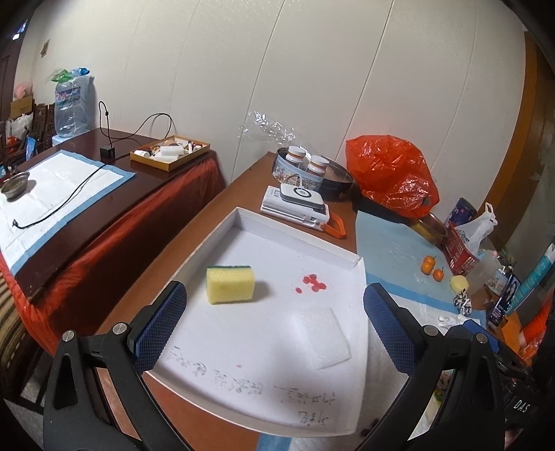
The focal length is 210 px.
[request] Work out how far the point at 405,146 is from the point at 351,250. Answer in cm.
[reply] 37.6 cm
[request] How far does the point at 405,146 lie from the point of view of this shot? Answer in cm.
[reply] 52.2 cm
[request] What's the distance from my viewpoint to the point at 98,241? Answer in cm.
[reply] 35.3 cm
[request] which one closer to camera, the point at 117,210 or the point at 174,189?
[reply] the point at 117,210
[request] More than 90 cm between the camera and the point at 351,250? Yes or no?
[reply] no
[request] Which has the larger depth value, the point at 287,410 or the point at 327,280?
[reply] the point at 327,280
